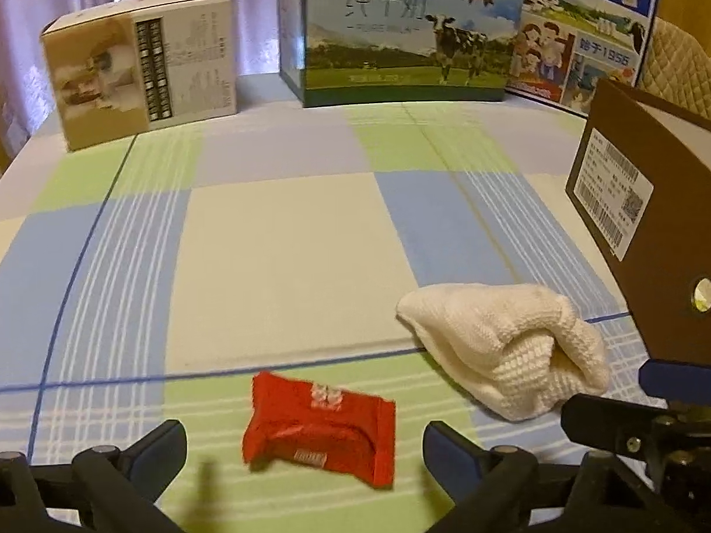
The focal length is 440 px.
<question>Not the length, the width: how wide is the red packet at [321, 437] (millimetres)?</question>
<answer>35 mm</answer>
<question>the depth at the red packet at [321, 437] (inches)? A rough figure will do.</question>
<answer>7 in</answer>
